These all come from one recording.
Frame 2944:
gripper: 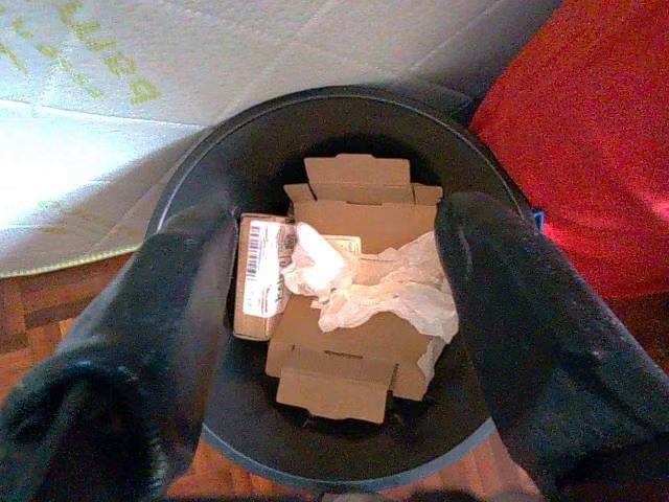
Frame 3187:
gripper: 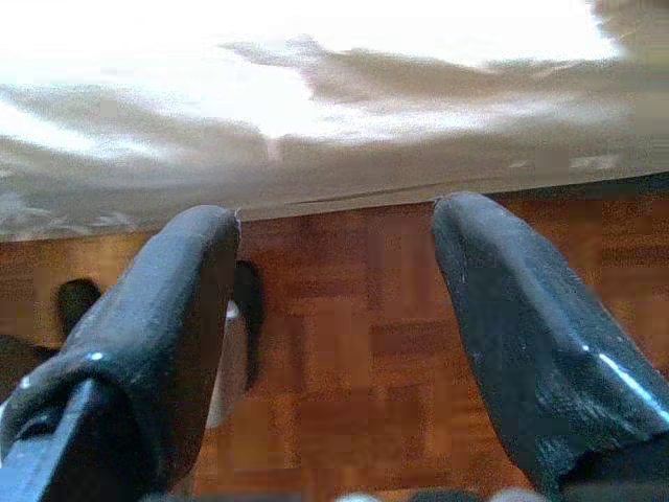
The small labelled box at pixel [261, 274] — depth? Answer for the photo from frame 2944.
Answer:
Estimated at 40.8 cm.
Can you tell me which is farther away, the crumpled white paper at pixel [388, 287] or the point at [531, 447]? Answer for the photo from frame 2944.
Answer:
That would be the crumpled white paper at pixel [388, 287].
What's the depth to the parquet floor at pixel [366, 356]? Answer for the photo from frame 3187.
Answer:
Depth: 75.5 cm.
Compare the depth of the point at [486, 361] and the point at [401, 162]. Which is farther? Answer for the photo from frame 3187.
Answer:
The more distant is the point at [401, 162].
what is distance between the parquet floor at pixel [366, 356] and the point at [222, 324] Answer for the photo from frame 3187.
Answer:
They're about 69.9 cm apart.
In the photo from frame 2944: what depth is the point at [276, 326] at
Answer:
That's 42.7 cm.
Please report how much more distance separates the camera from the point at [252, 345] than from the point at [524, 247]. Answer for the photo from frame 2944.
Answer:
35.5 cm.
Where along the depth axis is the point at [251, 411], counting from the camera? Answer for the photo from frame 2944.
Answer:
Looks like 38.7 cm.
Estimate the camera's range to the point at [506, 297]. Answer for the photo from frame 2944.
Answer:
6.9 cm.
